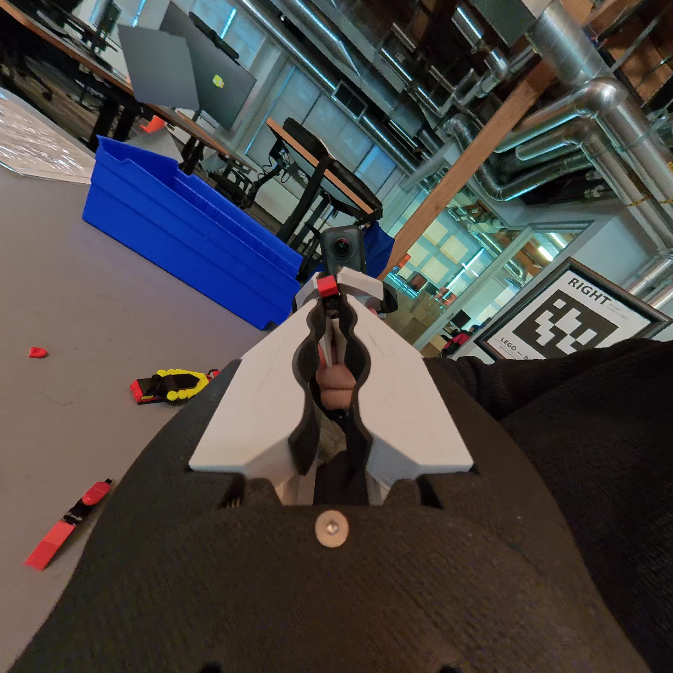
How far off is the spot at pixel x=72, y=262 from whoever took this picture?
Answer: about 29 cm
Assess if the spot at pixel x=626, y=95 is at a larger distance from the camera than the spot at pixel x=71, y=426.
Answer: yes
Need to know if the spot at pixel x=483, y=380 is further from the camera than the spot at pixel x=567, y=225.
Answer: no
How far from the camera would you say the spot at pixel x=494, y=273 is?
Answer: about 374 cm
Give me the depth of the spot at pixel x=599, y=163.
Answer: about 212 cm
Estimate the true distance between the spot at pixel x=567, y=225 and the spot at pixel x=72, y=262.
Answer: about 389 cm
